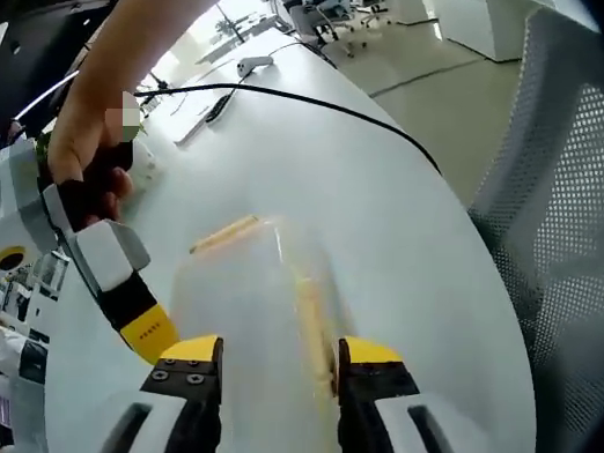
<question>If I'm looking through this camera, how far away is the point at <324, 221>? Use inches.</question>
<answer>Looks like 9.1 in.</answer>
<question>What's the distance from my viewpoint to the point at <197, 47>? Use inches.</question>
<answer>Looks like 117.2 in.</answer>
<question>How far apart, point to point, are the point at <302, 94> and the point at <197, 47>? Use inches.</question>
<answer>Roughly 162.3 in in a straight line.</answer>
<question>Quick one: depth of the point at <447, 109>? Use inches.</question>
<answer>It's 49.1 in away.</answer>
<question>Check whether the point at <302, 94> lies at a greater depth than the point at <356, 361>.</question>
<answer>yep</answer>
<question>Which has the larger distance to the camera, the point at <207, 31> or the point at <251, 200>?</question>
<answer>The point at <207, 31> lies farther out.</answer>
